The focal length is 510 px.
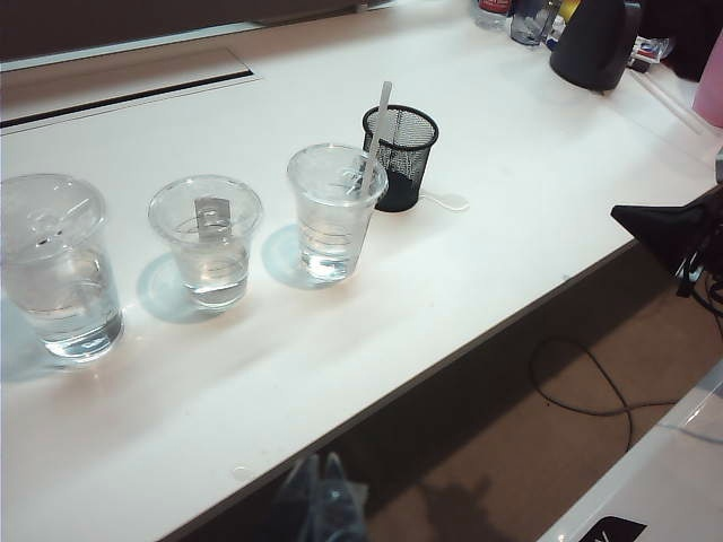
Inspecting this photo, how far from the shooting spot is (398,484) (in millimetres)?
1108

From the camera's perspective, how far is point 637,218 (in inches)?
19.92

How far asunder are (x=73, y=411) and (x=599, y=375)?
1.29m

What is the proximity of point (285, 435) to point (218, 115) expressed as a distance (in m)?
0.50

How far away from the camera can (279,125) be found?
745 mm

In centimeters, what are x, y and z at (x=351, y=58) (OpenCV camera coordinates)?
(-3.4, -38.2, 91.6)

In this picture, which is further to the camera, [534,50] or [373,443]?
[373,443]

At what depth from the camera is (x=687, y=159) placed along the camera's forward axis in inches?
33.11

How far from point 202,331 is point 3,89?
0.51 meters

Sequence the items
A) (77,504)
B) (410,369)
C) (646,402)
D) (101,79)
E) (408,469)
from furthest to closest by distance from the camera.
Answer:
(646,402) > (408,469) > (101,79) > (410,369) > (77,504)

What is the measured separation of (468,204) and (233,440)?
0.42 meters

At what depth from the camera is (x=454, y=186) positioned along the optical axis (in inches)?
27.79

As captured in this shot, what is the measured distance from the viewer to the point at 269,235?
0.60 meters

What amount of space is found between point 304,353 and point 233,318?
0.08 meters

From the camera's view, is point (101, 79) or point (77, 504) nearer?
point (77, 504)

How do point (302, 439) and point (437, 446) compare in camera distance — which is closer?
point (302, 439)

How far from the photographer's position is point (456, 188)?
2.319 ft

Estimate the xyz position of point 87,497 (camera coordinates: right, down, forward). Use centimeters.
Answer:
(-21.2, 16.9, 38.5)

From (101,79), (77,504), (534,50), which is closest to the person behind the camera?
(77,504)

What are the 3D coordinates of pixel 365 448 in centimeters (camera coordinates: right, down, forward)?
(-1.3, 39.6, 115.0)

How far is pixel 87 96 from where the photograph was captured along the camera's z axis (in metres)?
0.73

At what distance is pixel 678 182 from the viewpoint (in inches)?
31.16

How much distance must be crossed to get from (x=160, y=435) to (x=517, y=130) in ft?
2.24
